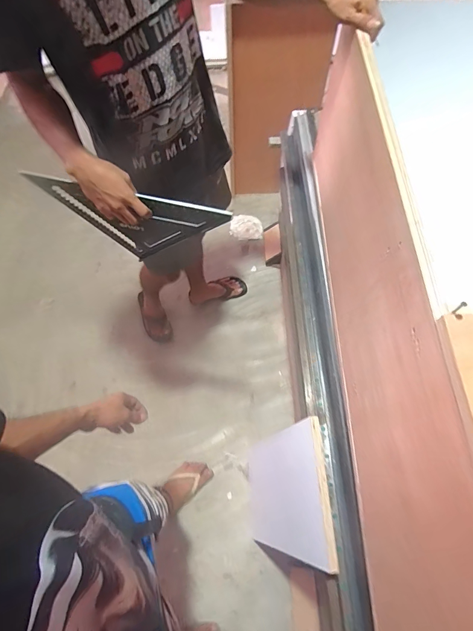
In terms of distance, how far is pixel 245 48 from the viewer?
132.2cm

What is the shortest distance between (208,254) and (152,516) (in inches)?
53.14

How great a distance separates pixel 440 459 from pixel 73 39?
0.865 meters

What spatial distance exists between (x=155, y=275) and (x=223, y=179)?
18.82 inches

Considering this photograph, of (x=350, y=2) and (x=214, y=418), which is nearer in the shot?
(x=350, y=2)

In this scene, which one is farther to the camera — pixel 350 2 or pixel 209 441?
pixel 209 441

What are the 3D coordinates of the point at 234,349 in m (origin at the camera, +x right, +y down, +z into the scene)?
(-0.007, 0.151, 1.572)

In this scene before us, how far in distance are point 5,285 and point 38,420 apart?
159.5 centimetres

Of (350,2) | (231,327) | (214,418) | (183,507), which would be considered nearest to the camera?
(350,2)

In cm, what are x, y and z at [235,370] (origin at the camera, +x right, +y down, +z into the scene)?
(-0.4, 23.8, 154.4)

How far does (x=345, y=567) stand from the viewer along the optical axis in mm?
724

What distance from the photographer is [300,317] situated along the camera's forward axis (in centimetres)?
103.9

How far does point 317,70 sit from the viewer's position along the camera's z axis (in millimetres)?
1391

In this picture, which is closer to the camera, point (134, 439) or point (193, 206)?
point (193, 206)

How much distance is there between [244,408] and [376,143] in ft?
3.666

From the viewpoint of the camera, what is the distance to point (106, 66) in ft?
2.014

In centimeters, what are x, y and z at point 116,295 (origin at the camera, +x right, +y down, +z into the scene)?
(-56.5, -9.2, 167.0)

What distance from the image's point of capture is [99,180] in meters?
0.657

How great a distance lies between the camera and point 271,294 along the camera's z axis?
5.524ft

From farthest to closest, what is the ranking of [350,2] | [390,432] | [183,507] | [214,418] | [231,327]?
[231,327]
[214,418]
[183,507]
[350,2]
[390,432]

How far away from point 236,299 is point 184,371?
16.68 inches

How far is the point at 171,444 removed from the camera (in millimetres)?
1405

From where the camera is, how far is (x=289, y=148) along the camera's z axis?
48.79 inches
